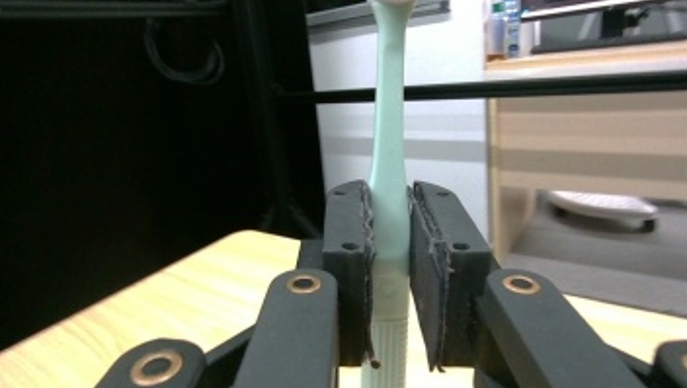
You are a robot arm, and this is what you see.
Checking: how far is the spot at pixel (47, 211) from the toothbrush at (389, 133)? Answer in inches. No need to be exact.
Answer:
about 53 inches
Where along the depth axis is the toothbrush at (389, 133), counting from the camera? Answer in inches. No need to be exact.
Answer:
about 4 inches
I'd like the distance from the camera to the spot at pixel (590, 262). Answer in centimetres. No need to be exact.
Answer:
about 157 centimetres
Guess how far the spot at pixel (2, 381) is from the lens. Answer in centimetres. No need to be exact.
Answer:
about 37 centimetres
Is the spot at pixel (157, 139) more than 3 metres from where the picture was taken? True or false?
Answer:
false
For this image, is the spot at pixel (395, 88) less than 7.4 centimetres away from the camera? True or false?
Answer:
false
